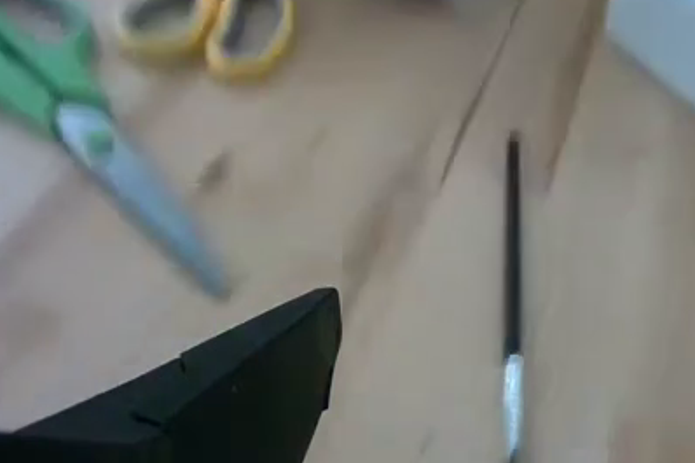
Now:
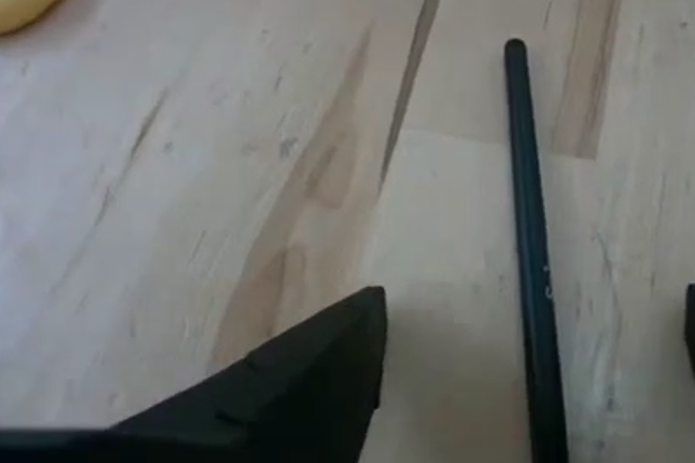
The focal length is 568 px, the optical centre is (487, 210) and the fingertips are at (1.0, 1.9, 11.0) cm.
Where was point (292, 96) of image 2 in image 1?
[394, 141]
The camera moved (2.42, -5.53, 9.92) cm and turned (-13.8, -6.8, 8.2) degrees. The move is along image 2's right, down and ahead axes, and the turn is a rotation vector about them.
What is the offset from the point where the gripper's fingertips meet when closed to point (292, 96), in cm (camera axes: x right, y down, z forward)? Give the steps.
Same point in image 1: (394, 141)
Lens distortion: small
Corrected for the turn = (394, 141) rotated by (13.8, 6.8, -8.2) degrees = (440, 8)
Disparity in x = 440 - 292 = 148 px
Pixels from centre = 440 - 487 = -47 px
Depth = (focal length · move right - pixels from centre · move ahead) / disparity = (568 · 2.42 - (-47) · 9.92) / 148 = (1374.56 - (-466.24)) / 148 = 1840.8 / 148 = 12.4 cm
Right of the camera = (x - centre x) · depth / focal length = (292 - 487) · 12.4 / 568 = -4.3 cm
Down from the camera = (y - centre y) · depth / focal length = (96 - 210) · 12.4 / 568 = -2.5 cm
From the fingertips = (right, down, depth) - fingertips = (-4.3, -2.5, 12.4) - (1.0, 1.9, 11.0) = (-5.3, -4.4, 1.4) cm
Would the fingertips close on that exact spot? no
